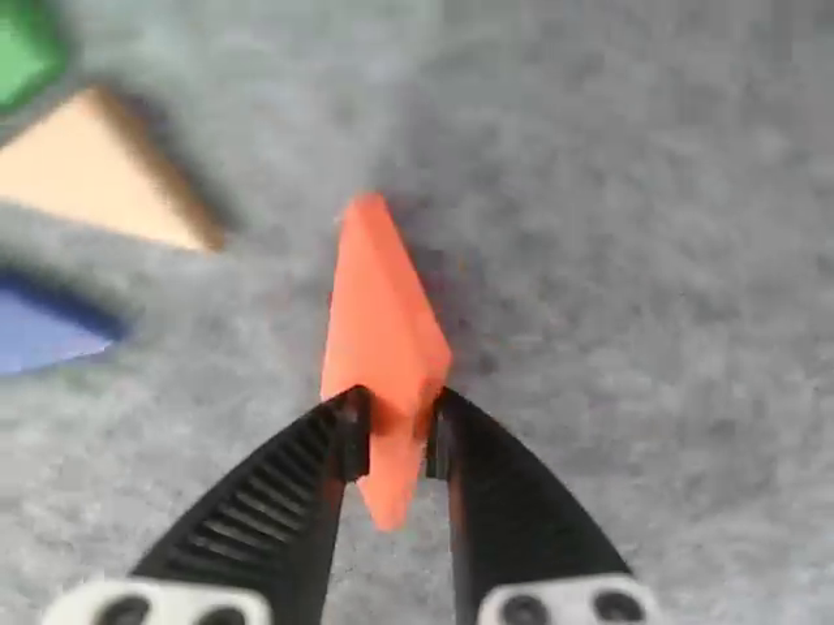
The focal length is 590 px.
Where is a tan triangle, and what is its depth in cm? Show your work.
Location: (87, 166)
Edges: (103, 227), (132, 116)
Size in pixels = sqrt((132 - 103)**2 + (227 - 116)**2) = 115 px
Real size ~ 2.1 cm
Distance from the camera = focal length * real size / size in pixels = 590 * 2.1 / 115 = 10.8 cm
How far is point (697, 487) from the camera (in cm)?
13.8
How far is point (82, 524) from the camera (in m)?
0.16
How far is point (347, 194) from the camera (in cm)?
11.1
